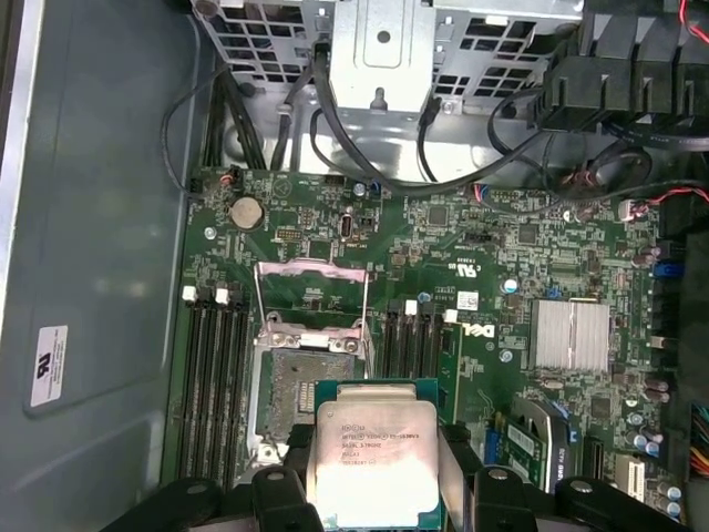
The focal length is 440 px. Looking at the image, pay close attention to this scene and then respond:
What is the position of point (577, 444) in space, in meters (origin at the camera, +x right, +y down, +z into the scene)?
(0.140, 0.107, 0.269)

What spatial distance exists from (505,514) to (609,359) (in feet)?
0.739

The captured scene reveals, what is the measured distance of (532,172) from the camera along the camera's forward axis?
0.296 metres

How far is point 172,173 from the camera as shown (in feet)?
0.835

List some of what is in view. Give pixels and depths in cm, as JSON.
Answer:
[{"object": "cpu", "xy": [371, 449], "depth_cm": 15.0}]

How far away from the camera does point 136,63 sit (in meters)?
0.216

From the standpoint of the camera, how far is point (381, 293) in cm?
28.1

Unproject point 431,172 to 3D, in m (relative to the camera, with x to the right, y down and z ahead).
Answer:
(0.052, -0.065, 0.288)

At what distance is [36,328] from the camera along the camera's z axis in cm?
16.3

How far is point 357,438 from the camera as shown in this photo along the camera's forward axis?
15.1 cm

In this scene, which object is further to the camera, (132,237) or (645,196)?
(645,196)

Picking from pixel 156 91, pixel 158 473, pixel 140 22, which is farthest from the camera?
pixel 158 473

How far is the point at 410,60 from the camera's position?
207 mm

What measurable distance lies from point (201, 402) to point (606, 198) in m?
0.289

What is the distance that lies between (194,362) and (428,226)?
17.2cm

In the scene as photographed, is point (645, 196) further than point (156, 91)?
Yes

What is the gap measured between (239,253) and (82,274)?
0.107 meters

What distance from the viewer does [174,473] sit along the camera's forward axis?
27.4cm
